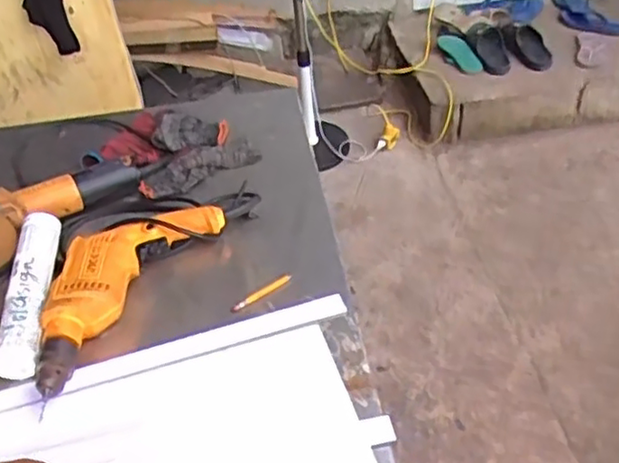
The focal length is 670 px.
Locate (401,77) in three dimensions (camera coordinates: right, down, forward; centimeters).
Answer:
(32.2, -53.6, 234.0)

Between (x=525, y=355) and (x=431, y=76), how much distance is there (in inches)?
39.84

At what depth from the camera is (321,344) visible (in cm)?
77.4

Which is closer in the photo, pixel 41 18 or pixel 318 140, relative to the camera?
pixel 41 18

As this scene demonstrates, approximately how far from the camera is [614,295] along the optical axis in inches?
68.25

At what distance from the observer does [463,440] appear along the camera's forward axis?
1.499 meters

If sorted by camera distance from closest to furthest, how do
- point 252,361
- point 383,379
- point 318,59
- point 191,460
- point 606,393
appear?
point 191,460 → point 252,361 → point 606,393 → point 383,379 → point 318,59

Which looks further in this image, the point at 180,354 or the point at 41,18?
the point at 41,18

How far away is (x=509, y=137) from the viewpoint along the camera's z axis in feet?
7.297

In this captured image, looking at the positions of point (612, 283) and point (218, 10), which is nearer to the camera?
point (612, 283)

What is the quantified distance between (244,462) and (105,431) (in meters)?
0.149

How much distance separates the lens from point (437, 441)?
1518mm

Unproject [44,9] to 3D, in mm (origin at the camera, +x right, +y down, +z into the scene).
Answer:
(-619, -520, 1541)

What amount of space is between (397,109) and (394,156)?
0.251 meters

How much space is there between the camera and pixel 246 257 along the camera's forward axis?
899 millimetres

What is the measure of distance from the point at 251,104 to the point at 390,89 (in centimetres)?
134.3

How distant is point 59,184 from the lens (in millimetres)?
933

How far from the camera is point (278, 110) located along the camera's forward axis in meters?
1.136

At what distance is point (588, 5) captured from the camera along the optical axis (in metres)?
2.353

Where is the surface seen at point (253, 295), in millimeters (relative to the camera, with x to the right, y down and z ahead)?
(-70, 78, 832)

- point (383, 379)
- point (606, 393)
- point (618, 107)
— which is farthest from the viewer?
point (618, 107)

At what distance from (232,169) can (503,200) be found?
1253mm

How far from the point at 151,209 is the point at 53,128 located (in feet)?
0.950
